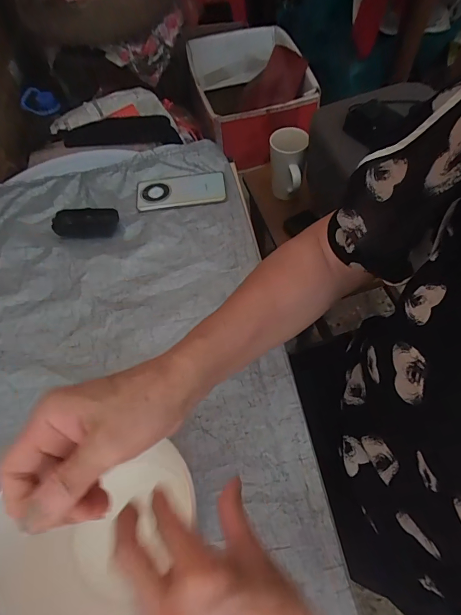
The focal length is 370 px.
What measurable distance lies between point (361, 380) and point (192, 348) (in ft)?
0.833

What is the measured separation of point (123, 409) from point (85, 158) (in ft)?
2.303

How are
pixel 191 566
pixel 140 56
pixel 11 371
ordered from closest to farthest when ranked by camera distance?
pixel 191 566, pixel 11 371, pixel 140 56

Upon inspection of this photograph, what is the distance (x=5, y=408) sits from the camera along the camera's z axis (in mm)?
478

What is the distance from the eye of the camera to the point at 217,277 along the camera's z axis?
0.575 metres

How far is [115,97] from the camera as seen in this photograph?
1.090 m

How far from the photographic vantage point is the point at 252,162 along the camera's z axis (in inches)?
51.60

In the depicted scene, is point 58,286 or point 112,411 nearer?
point 112,411

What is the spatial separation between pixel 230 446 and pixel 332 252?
10.09 inches

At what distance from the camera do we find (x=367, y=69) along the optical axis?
1557mm

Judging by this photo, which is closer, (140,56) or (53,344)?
(53,344)

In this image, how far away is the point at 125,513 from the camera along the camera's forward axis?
10.32 inches

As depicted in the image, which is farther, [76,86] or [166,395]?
[76,86]

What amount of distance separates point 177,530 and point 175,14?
1.697 meters

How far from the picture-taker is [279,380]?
479 millimetres

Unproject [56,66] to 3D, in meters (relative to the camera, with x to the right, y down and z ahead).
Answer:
(-0.512, -0.708, 1.087)

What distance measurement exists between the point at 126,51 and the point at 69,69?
176 millimetres

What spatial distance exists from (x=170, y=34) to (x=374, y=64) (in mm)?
871

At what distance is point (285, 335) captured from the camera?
355mm

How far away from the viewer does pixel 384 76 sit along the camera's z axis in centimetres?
158.2

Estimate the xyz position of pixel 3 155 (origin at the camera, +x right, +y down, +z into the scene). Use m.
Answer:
(-0.638, -0.426, 1.037)

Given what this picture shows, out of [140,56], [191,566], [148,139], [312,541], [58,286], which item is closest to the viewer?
[191,566]

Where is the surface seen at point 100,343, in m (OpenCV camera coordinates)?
(-0.185, 0.051, 0.525)
